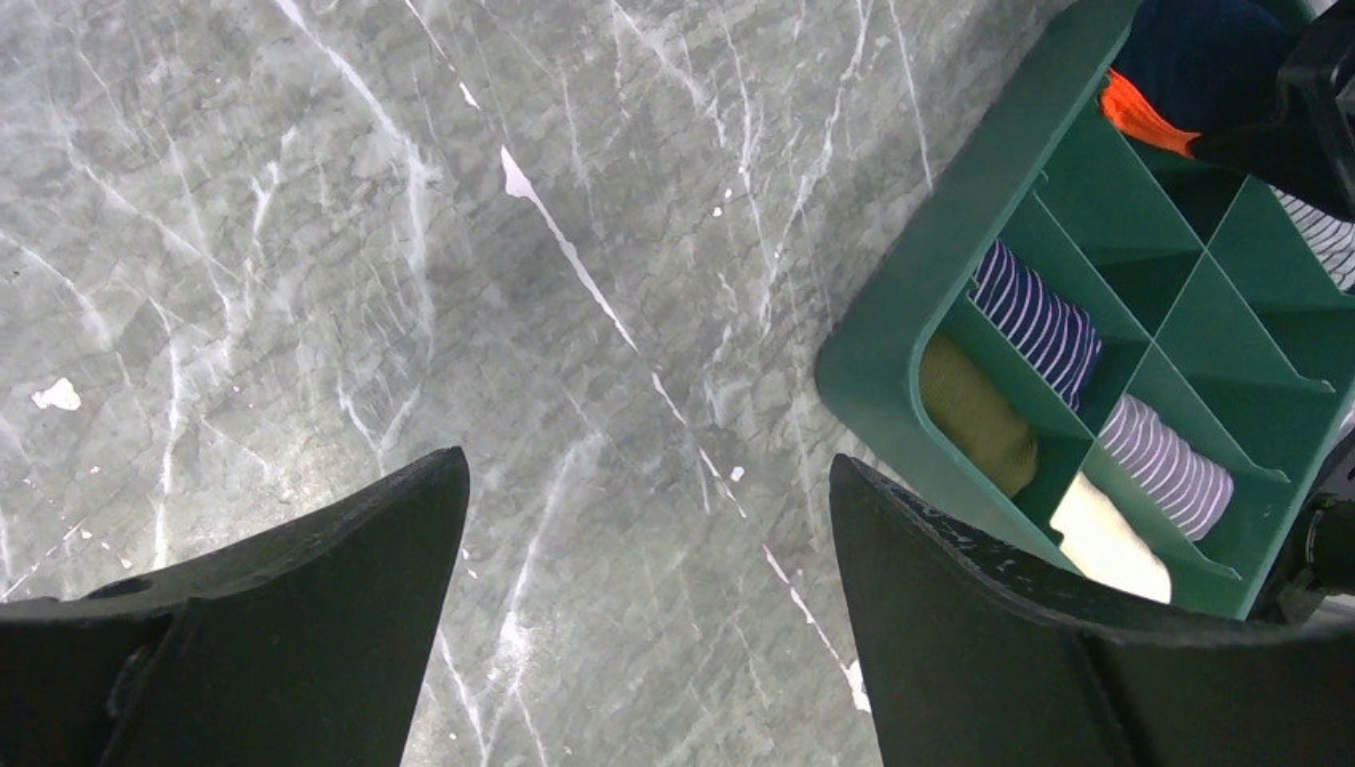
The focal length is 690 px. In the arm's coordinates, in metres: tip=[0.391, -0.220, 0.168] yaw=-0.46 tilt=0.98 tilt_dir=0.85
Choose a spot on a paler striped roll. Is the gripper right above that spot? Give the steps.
Paler striped roll: at (1176, 467)
Where the gripper would land: (533, 443)
Error right in the image ≈ 0.315 m
Error up in the image ≈ -0.012 m
Image right, in the arm's axes = (cos(yaw), sin(yaw)) = (cos(-0.46), sin(-0.46)) = (0.896, -0.444)
Image up, in the arm's axes = (-sin(yaw), cos(yaw)) = (0.444, 0.896)
Move = error right * image right + error up * image up = 0.315 * (0.896, -0.444) + (-0.012) * (0.444, 0.896) = (0.277, -0.151) m
Goal = tip + move = (0.391, -0.220) + (0.277, -0.151) = (0.668, -0.371) m
Length of the move = sqrt(0.277^2 + (-0.151)^2) = 0.315 m
Lined up (within 0.02 m)? 0.315 >= 0.02, so no
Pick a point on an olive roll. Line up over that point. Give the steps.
Olive roll: at (973, 416)
Where the gripper would land: (533, 443)
Error right in the image ≈ 0.191 m
Error up in the image ≈ 0.013 m
Image right, in the arm's axes = (cos(yaw), sin(yaw)) = (cos(-0.46), sin(-0.46)) = (0.896, -0.444)
Image up, in the arm's axes = (-sin(yaw), cos(yaw)) = (0.444, 0.896)
Move = error right * image right + error up * image up = 0.191 * (0.896, -0.444) + 0.013 * (0.444, 0.896) = (0.177, -0.073) m
Goal = tip + move = (0.391, -0.220) + (0.177, -0.073) = (0.568, -0.293) m
Length of the move = sqrt(0.177^2 + (-0.073)^2) = 0.191 m
Lined up already (within 0.02 m)? 0.191 >= 0.02, so no
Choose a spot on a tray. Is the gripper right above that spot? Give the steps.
Tray: at (941, 206)
Where the gripper would land: (533, 443)
Error right in the image ≈ 0.187 m
Error up in the image ≈ 0.113 m
Image right, in the arm's axes = (cos(yaw), sin(yaw)) = (cos(-0.46), sin(-0.46)) = (0.896, -0.444)
Image up, in the arm's axes = (-sin(yaw), cos(yaw)) = (0.444, 0.896)
Move = error right * image right + error up * image up = 0.187 * (0.896, -0.444) + 0.113 * (0.444, 0.896) = (0.218, 0.018) m
Goal = tip + move = (0.391, -0.220) + (0.218, 0.018) = (0.609, -0.202) m
Length of the move = sqrt(0.218^2 + 0.018^2) = 0.219 m
Lined up (within 0.02 m)? 0.219 >= 0.02, so no
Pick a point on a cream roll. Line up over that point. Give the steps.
Cream roll: at (1103, 537)
Where the gripper would land: (533, 443)
Error right in the image ≈ 0.268 m
Error up in the image ≈ -0.046 m
Image right, in the arm's axes = (cos(yaw), sin(yaw)) = (cos(-0.46), sin(-0.46)) = (0.896, -0.444)
Image up, in the arm's axes = (-sin(yaw), cos(yaw)) = (0.444, 0.896)
Move = error right * image right + error up * image up = 0.268 * (0.896, -0.444) + (-0.046) * (0.444, 0.896) = (0.220, -0.160) m
Goal = tip + move = (0.391, -0.220) + (0.220, -0.160) = (0.611, -0.380) m
Length of the move = sqrt(0.220^2 + (-0.160)^2) = 0.272 m
Lined up already (within 0.02 m)? 0.272 >= 0.02, so no
